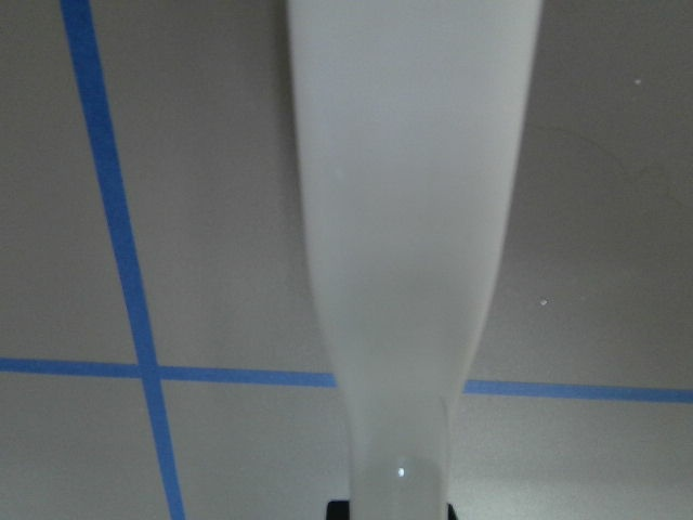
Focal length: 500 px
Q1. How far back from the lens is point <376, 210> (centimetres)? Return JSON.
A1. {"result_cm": 17.9}

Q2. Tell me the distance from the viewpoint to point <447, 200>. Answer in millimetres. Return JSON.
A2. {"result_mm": 182}

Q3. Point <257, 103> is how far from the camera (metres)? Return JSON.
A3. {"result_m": 0.185}

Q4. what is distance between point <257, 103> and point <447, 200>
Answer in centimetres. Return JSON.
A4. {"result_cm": 7.9}

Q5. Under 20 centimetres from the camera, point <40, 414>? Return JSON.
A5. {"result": false}

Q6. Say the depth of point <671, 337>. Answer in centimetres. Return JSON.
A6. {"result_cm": 24.8}

